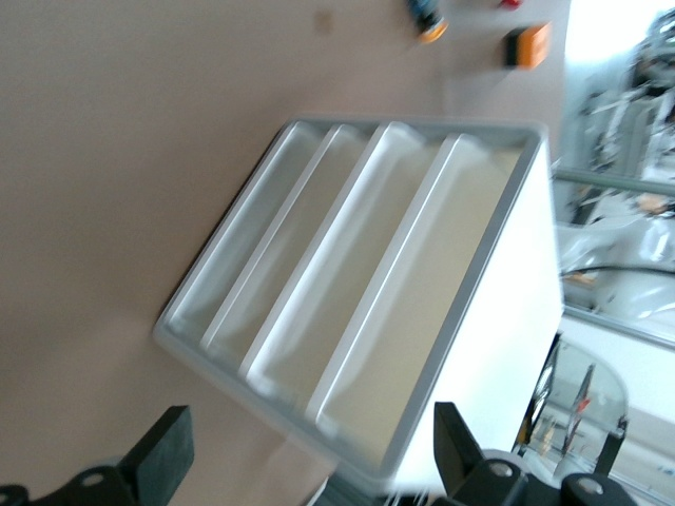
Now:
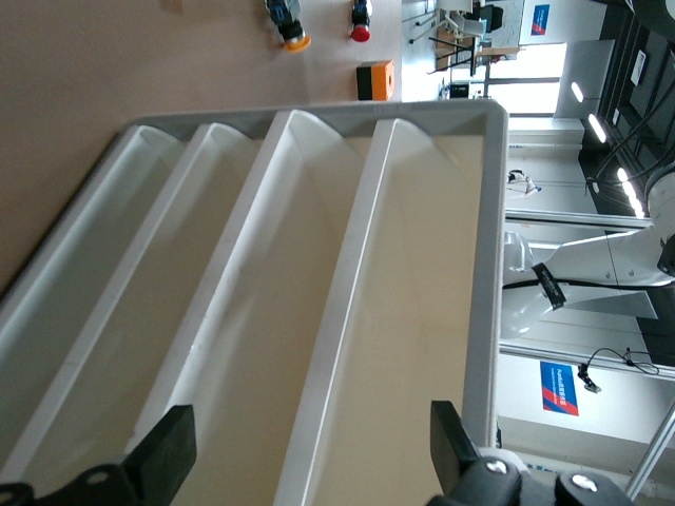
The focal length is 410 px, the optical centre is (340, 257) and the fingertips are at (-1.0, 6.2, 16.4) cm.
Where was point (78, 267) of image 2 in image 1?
[251, 219]
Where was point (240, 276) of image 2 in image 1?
[337, 239]
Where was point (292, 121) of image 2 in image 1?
[388, 131]
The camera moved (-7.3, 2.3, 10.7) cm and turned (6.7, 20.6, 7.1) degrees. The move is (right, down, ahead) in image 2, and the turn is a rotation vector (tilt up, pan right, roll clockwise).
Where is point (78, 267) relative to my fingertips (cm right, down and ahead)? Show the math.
In image 1: (251, 219)
Lens distortion: small
Without the rotation = (251, 219) rotated by (-6.7, -20.6, -7.1) degrees = (74, 289)
Disparity in y = 289 - 267 = 22 px
Pixels from centre = 289 - 257 = 32 px
Depth = (focal length × move down - pixels from centre × move ahead) / disparity = (410 × 2.3 - 32 × 10.7) / 22 = (943 - 342.4) / 22 = 600.6 / 22 = 27.3 cm
Right of the camera ≈ -17.7 cm
Down from the camera ≈ 0.7 cm
From the fingertips = (right, down, depth) - fingertips = (-17.7, 0.7, 27.3) - (-1.0, 6.2, 16.4) = (-16.7, -5.5, 10.9) cm
Would closing now pinch that exact spot? no
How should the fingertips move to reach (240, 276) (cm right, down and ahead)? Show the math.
In image 1: (337, 239)
Lens distortion: small
Without the rotation = (337, 239) rotated by (-6.7, -20.6, -7.1) degrees = (183, 298)
Disparity in x = 183 - 240 = -57 px
Pixels from centre = 183 - 340 = -157 px
Depth = (focal length × move right - pixels from centre × move ahead) / disparity = (410 × (-7.3) - (-157) × 10.7) / (-57) = (-2993 - (-1679.9)) / (-57) = -1313.1 / (-57) = 23.0 cm
Right of the camera = (x - centre x) × depth / focal length = (240 - 340) × 23.0 / 410 = -5.6 cm
Down from the camera = (y - centre y) × depth / focal length = (276 - 257) × 23.0 / 410 = 1.1 cm
From the fingertips = (right, down, depth) - fingertips = (-5.6, 1.1, 23.0) - (-1.0, 6.2, 16.4) = (-4.6, -5.1, 6.6) cm
Would closing now pinch that exact spot? no
